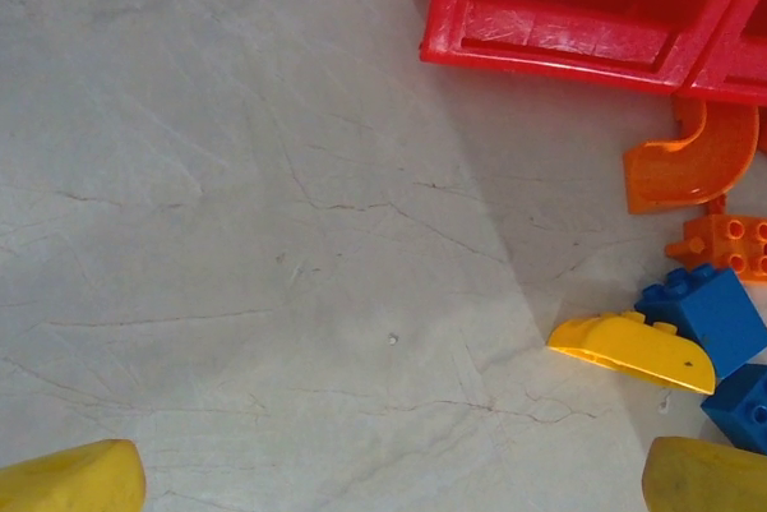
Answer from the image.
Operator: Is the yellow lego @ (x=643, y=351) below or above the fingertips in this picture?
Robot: above
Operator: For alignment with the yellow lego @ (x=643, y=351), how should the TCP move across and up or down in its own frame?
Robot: right: 10.6 cm / down: 4.6 cm
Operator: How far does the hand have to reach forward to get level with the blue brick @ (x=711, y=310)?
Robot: 11.8 cm
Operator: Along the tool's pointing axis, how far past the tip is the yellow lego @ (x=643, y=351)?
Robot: 10.4 cm
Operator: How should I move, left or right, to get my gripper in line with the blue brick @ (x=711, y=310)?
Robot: right
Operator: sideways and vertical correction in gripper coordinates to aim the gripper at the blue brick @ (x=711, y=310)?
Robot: right: 13.9 cm / down: 3.5 cm
